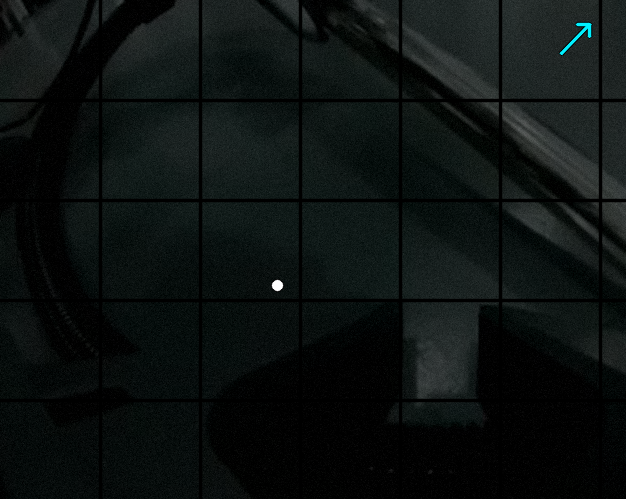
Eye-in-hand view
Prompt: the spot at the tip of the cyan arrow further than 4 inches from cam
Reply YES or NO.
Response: YES

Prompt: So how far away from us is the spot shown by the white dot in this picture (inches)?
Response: 8.0 inches

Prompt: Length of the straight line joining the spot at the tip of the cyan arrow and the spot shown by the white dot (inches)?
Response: 17.6 inches

